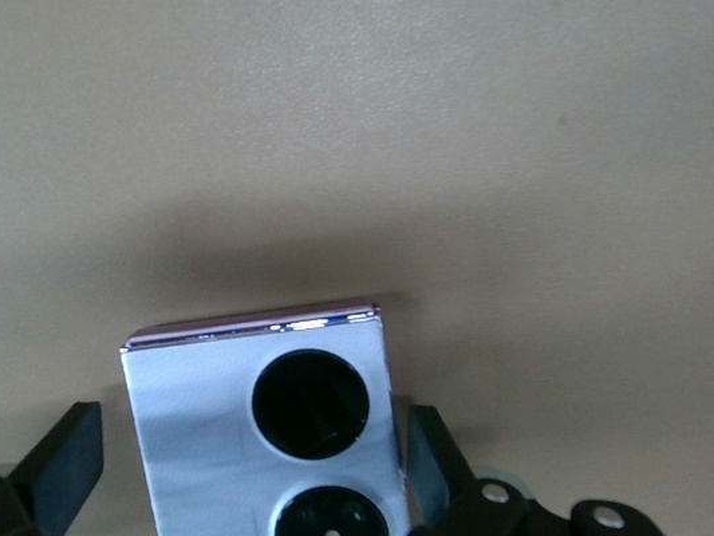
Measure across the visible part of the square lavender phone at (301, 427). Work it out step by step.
Actual size ≈ 7.1 cm
Opposite edges: (139, 447), (391, 416)
Apparent size = sqrt((391 - 139)^2 + (447 - 416)^2) = 254 px
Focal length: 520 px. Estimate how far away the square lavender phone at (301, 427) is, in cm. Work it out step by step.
Depth = focal length * actual size / apparent size = 520 * 7.1 / 254 = 14.5 cm
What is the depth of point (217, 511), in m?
0.15
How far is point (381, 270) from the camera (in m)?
0.15
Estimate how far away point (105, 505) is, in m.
0.17
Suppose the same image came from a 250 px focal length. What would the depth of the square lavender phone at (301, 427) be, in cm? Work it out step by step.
Depth = focal length * actual size / apparent size = 250 * 7.1 / 254 = 7.0 cm
